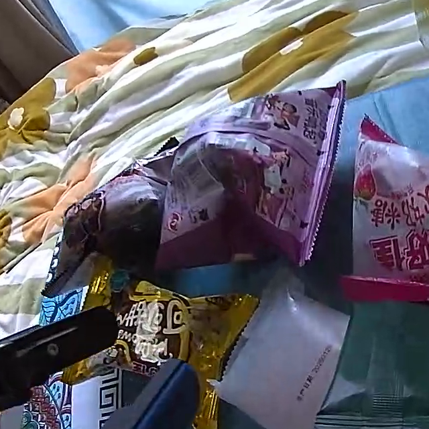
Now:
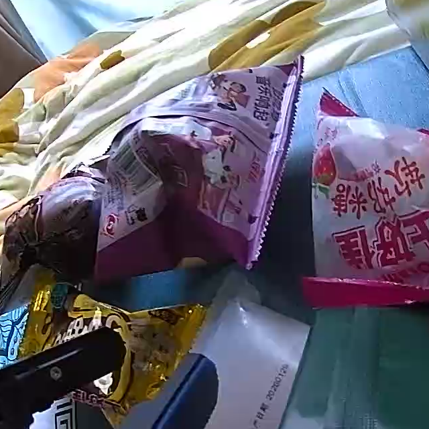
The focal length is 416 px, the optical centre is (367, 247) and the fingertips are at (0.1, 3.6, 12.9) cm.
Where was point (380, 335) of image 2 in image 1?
[406, 325]
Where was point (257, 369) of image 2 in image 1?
[304, 349]
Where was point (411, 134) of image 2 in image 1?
out of view
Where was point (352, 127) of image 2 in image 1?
[390, 153]
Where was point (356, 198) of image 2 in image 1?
[391, 212]
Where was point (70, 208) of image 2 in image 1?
[135, 205]
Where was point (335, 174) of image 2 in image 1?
[374, 191]
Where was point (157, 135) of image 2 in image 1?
[223, 148]
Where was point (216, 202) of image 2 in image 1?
[274, 209]
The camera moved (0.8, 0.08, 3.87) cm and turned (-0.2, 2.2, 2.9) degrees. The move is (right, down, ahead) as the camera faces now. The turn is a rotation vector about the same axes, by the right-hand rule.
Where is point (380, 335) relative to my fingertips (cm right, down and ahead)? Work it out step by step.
In image 1: (406, 325)
Lens distortion: too large to triangulate
Depth ≈ 14.0 cm
Right of the camera = (x - centre x) × depth / focal length = (380 - 367) × 14.0 / 416 = 0.4 cm
Down from the camera = (y - centre y) × depth / focal length = (335 - 247) × 14.0 / 416 = 3.0 cm
Offset = (right, down, depth) - fingertips = (0.4, 3.0, 14.0) - (0.1, 3.6, 12.9) = (0.3, -0.6, 1.1) cm
Between the fingers? maybe
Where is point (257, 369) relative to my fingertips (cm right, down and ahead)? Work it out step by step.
In image 1: (304, 349)
Lens distortion: too large to triangulate
Depth ≈ 15.1 cm
Right of the camera ≈ -4.2 cm
Down from the camera ≈ 4.7 cm
Offset = (right, down, depth) - fingertips = (-4.2, 4.7, 15.1) - (0.1, 3.6, 12.9) = (-4.3, 1.1, 2.2) cm
Between the fingers? no
